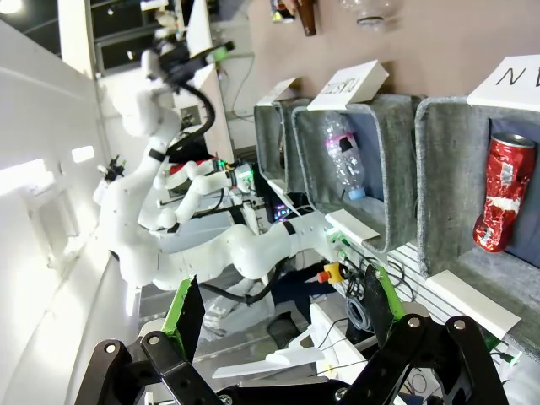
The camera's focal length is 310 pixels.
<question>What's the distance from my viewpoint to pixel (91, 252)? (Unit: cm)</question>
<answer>316.5</answer>
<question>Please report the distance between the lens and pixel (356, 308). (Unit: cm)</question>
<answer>97.9</answer>
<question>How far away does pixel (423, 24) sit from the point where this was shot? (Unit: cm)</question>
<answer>32.9</answer>
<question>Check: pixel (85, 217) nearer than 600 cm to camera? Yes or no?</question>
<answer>Yes.</answer>
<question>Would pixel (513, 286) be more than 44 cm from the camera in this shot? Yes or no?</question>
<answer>No.</answer>
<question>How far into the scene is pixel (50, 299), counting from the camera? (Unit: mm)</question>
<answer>1981</answer>
